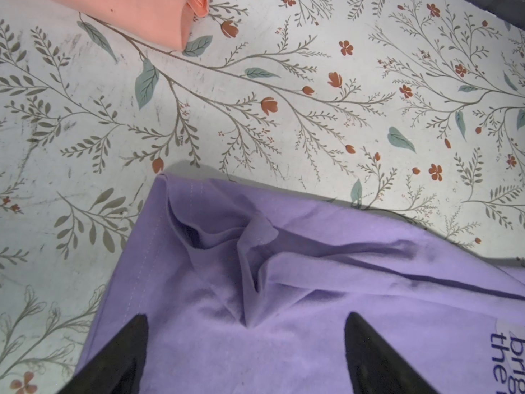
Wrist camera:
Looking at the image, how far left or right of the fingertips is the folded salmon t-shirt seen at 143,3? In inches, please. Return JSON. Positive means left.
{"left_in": 2.6}
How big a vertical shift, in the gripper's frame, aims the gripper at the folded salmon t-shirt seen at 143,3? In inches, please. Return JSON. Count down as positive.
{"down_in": -4.7}
